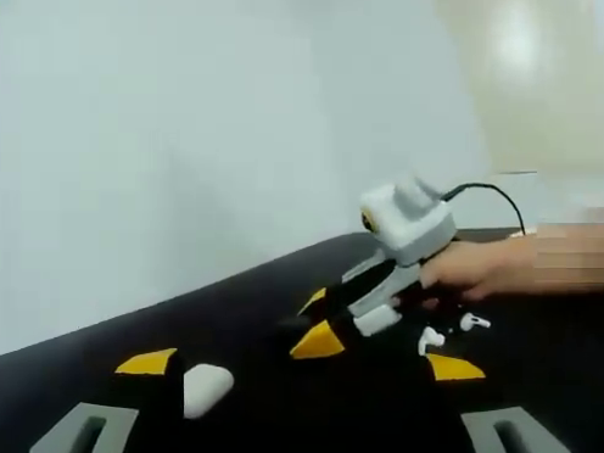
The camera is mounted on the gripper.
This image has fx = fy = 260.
distance from the surface at (503, 368) to the surface at (446, 63) is roughly 790 mm
Seen from the camera, the surface at (231, 168) lies at a depth of 584 mm.
Seen from the camera, of the surface at (446, 63) and the surface at (503, 368) the further one is the surface at (446, 63).
Looking through the camera, the surface at (515, 250) is about 174 mm away.
The estimated depth of the surface at (463, 208) from the camera is 648 mm.
Along the camera's viewing axis, the surface at (285, 124) is 716 mm out.
The range from the camera to the surface at (118, 303) is 383 mm.
